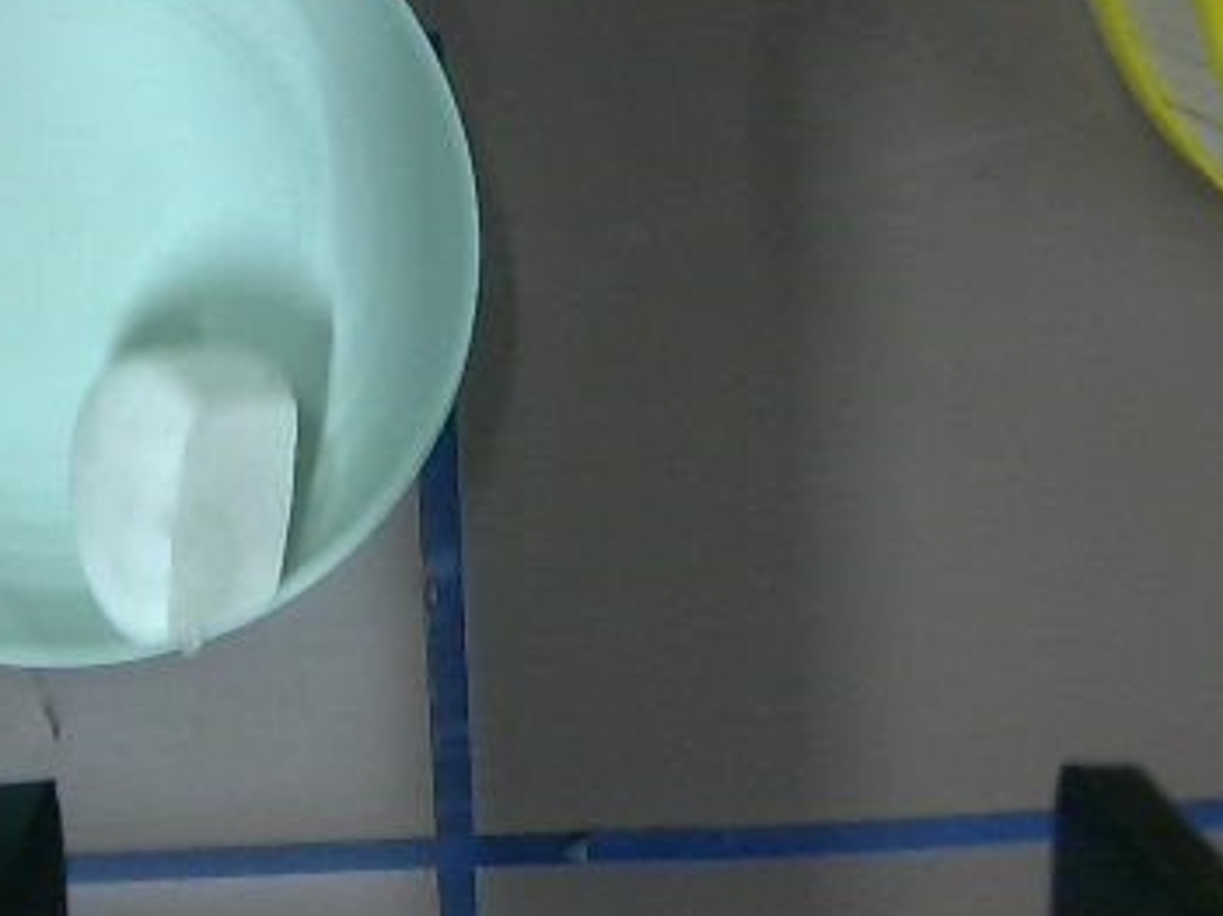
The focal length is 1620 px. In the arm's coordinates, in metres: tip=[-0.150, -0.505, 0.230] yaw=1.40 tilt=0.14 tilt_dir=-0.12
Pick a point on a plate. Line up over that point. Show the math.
Plate: at (176, 124)
Spot straight below the gripper: (474, 262)
Offset right in the picture ≈ -0.068 m
Offset up in the picture ≈ 0.030 m
Picture right, in the arm's axes = (cos(yaw), sin(yaw)) = (cos(1.40), sin(1.40)) = (0.170, 0.985)
Picture up, in the arm's axes = (-sin(yaw), cos(yaw)) = (-0.985, 0.170)
Move = offset right × picture right + offset up × picture up = -0.068 × (0.170, 0.985) + 0.030 × (-0.985, 0.170) = (-0.041, -0.062) m
New position = tip + move = (-0.150, -0.505) + (-0.041, -0.062) = (-0.191, -0.567) m
Length of the move = √((-0.041)² + (-0.062)²) = 0.074 m
Lined up to begin with (within 0.02 m)? 0.074 ≥ 0.02, so no
